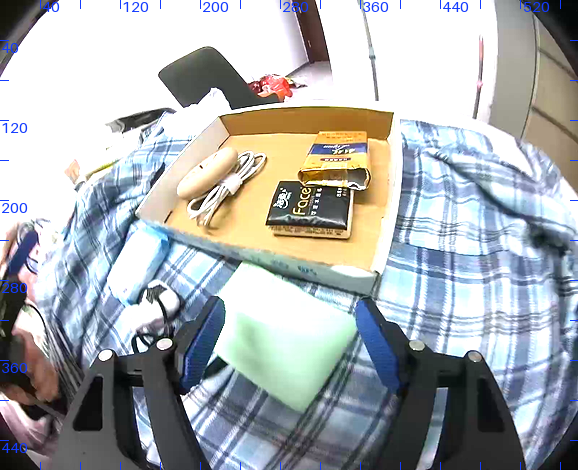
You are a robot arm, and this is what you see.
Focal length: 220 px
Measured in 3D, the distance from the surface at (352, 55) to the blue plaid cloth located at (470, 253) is 125.3 cm.
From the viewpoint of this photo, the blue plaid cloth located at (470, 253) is 13.4 cm away.
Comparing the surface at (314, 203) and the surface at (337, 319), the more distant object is the surface at (314, 203).
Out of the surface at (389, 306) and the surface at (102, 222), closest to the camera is the surface at (389, 306).
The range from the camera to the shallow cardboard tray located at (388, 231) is 11.9 cm.
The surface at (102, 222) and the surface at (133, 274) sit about 18.7 cm from each other.
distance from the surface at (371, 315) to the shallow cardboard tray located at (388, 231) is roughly 5.1 cm
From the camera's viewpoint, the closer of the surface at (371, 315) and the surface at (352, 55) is the surface at (371, 315).
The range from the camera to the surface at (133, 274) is 17.8 cm.
